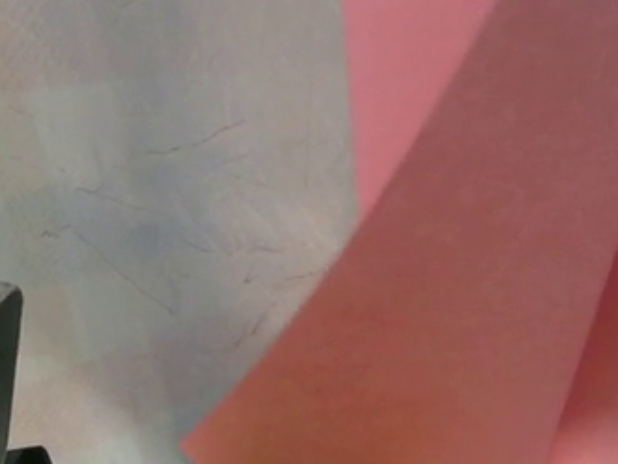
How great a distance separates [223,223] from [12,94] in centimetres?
11.7

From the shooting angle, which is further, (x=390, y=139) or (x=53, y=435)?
(x=53, y=435)

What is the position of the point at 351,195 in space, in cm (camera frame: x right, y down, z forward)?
(0.7, -0.6, 13.0)

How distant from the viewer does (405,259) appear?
83 mm

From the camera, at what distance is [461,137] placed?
8.4cm

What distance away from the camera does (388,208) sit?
0.082m

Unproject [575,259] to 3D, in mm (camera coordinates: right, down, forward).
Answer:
(31, 3, 88)

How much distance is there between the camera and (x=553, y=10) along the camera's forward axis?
0.282 feet

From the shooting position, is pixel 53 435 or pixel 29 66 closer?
pixel 29 66

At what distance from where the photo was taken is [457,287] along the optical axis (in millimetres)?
84

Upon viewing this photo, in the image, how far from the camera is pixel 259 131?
0.145 metres

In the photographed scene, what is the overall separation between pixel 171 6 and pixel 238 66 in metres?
0.025

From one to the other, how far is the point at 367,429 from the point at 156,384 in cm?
13.3

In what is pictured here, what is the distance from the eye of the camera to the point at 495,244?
0.276 ft

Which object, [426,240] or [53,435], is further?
[53,435]

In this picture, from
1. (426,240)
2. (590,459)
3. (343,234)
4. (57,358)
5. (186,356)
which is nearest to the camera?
(426,240)

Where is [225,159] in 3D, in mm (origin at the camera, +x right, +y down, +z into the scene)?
(-18, -15, 156)

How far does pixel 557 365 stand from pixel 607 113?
32mm

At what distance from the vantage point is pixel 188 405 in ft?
0.647

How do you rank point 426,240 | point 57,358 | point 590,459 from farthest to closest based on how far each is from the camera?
point 57,358 > point 590,459 > point 426,240

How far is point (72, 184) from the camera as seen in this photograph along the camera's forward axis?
0.220 metres

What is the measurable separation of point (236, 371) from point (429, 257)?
0.101m

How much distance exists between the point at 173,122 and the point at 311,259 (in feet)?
0.166
